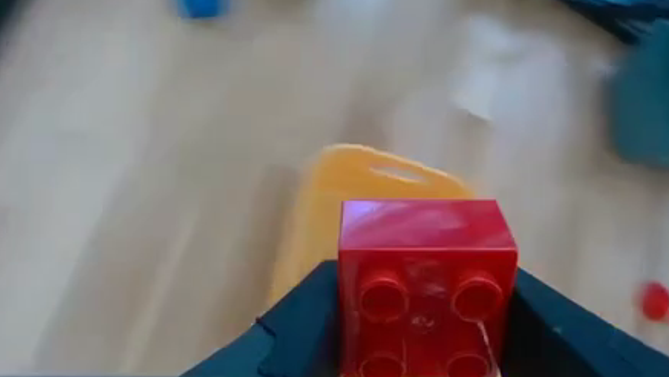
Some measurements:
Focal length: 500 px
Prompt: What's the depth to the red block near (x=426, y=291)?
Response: Somewhere near 8.8 centimeters.

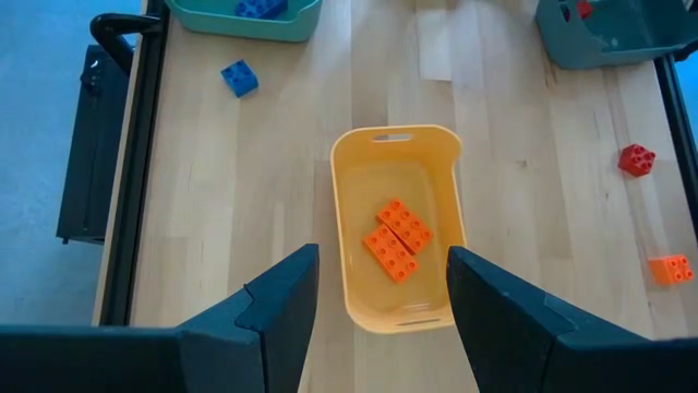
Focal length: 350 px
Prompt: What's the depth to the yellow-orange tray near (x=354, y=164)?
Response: Somewhere near 43.6 centimeters.

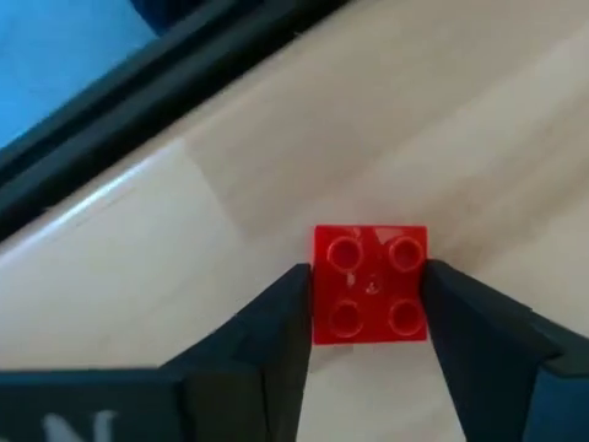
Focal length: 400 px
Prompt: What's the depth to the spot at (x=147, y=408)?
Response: Somewhere near 3.6 centimeters.

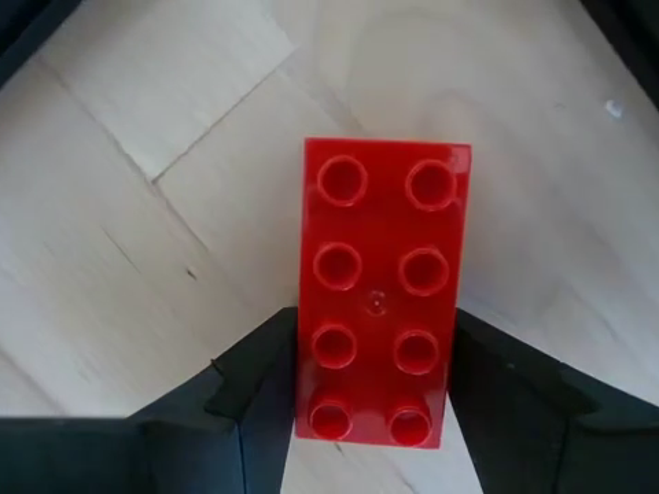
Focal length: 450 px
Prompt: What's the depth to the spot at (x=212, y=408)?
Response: Somewhere near 6.0 centimeters.

